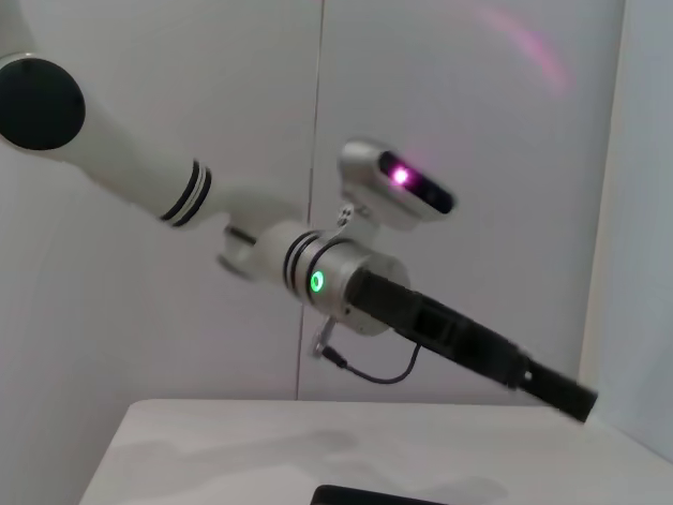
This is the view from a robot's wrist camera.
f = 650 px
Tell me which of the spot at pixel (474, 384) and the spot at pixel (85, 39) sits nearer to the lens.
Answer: The spot at pixel (85, 39) is in front.
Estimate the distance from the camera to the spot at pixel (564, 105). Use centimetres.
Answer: Roughly 79 centimetres.
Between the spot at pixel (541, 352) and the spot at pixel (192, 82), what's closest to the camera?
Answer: That's the spot at pixel (192, 82).
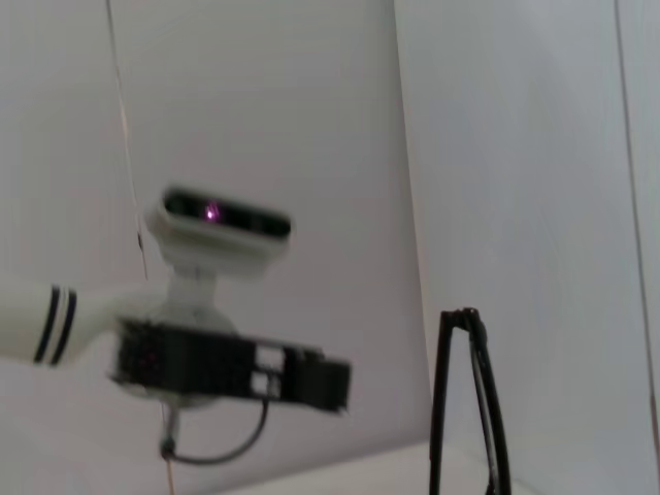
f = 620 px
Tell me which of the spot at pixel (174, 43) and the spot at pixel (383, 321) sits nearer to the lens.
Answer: The spot at pixel (174, 43) is in front.
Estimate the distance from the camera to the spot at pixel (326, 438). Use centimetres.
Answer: Roughly 84 centimetres.
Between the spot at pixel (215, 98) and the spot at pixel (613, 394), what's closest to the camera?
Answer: That's the spot at pixel (613, 394).
